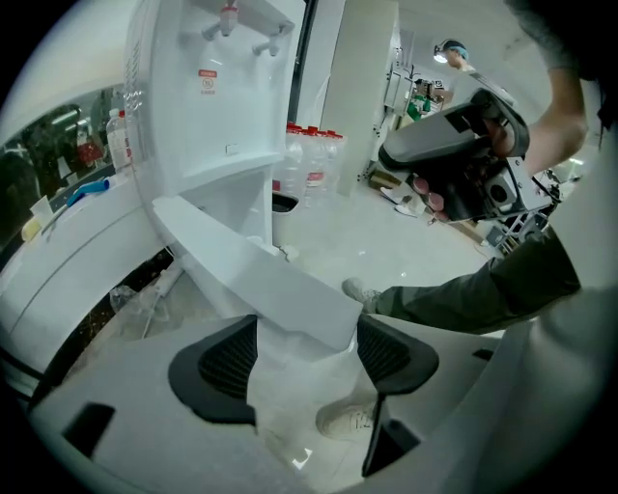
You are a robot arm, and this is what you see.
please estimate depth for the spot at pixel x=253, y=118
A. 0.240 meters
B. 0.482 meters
A.
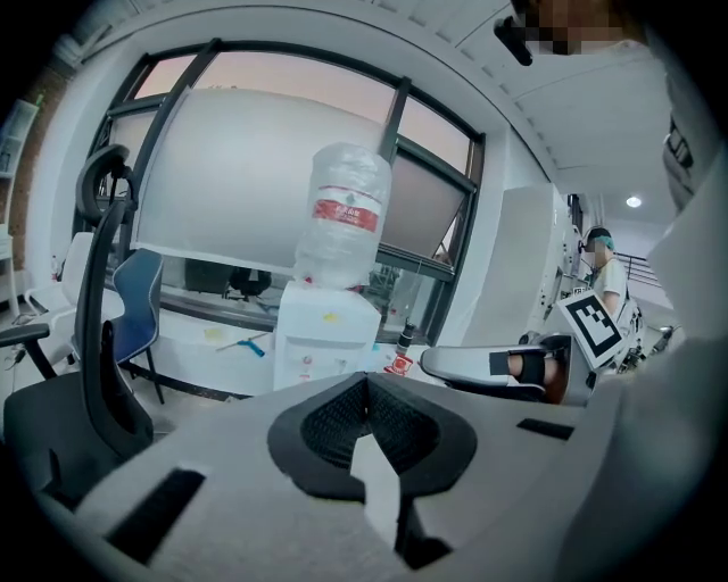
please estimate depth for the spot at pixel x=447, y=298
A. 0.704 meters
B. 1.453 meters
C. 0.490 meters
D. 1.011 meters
B.
